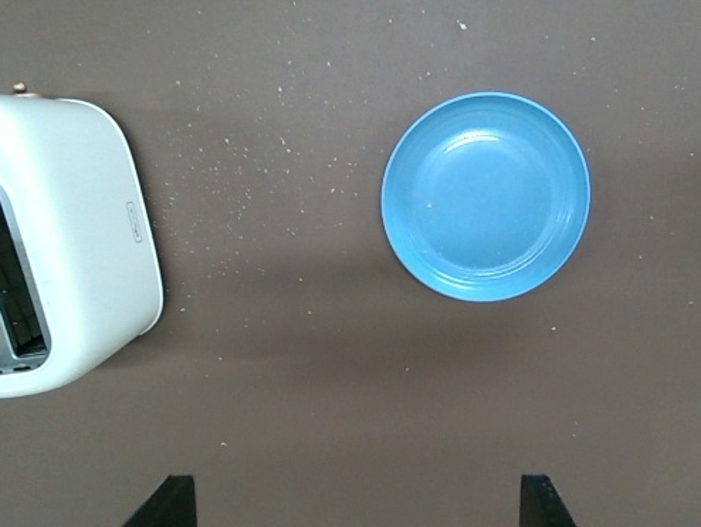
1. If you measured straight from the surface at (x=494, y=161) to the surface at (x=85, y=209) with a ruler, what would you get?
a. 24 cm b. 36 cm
b. 36 cm
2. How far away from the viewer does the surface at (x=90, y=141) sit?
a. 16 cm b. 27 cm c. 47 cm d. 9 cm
c. 47 cm
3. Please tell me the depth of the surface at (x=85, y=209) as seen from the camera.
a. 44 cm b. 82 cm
a. 44 cm
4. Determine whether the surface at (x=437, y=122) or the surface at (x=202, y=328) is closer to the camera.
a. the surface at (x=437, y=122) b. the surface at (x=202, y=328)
a. the surface at (x=437, y=122)
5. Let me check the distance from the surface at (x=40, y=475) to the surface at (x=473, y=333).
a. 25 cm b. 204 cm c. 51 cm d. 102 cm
c. 51 cm
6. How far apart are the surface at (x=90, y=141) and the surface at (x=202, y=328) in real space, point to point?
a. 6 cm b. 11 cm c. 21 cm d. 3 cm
c. 21 cm
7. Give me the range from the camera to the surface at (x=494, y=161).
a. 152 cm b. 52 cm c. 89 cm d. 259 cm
b. 52 cm
